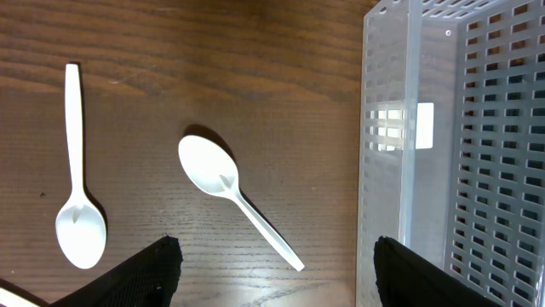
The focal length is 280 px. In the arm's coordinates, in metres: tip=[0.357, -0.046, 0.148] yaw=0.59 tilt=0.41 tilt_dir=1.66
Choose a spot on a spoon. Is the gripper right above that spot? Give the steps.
Spoon: pixel (209, 165)
Spot straight below the gripper: (238, 175)
Offset right in the image ≈ -0.025 m
Offset up in the image ≈ 0.009 m
Image right, in the arm's axes = (cos(yaw), sin(yaw)) = (cos(0.59), sin(0.59)) = (0.831, 0.556)
Image up, in the arm's axes = (-sin(yaw), cos(yaw)) = (-0.556, 0.831)
Move = offset right × image right + offset up × image up = -0.025 × (0.831, 0.556) + 0.009 × (-0.556, 0.831) = (-0.026, -0.006) m
New position = tip + move = (0.357, -0.046) + (-0.026, -0.006) = (0.331, -0.052) m
Distance to move = √((-0.026)² + (-0.006)²) = 0.027 m
Lined up (within 0.02 m)? 0.027 ≥ 0.02, so no
